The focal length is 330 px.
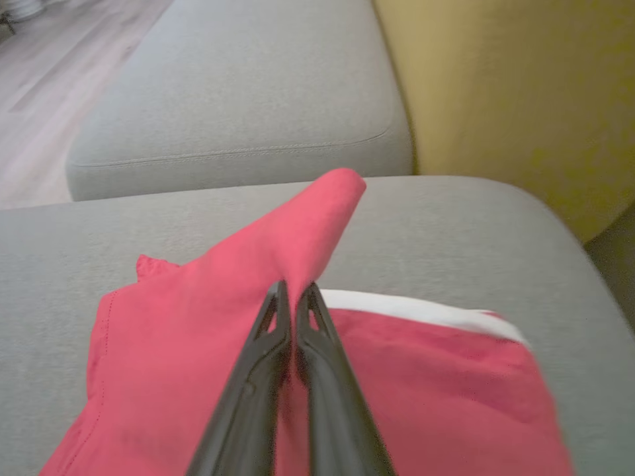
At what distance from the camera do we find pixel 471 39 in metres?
0.35

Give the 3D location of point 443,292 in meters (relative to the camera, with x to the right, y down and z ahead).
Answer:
(0.100, 0.044, 0.265)

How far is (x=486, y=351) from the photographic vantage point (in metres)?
0.20

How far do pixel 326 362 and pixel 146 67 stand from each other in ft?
2.34

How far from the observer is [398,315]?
213 millimetres

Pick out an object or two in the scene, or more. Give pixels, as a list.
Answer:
- white band (430, 312)

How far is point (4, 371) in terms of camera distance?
217 millimetres

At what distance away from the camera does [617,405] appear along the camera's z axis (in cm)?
21.5

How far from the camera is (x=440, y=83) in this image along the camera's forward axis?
0.42m

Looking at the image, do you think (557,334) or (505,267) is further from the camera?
(505,267)

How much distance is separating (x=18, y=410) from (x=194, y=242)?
0.18 m

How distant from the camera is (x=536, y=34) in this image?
0.32m

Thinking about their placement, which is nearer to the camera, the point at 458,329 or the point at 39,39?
the point at 458,329

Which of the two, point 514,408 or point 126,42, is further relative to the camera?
point 126,42

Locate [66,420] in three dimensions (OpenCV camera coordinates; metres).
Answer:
(-0.171, 0.124, 0.195)

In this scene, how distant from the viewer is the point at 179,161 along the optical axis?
0.46 m

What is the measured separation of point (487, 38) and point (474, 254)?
0.703 feet

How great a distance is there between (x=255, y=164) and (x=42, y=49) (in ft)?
7.60
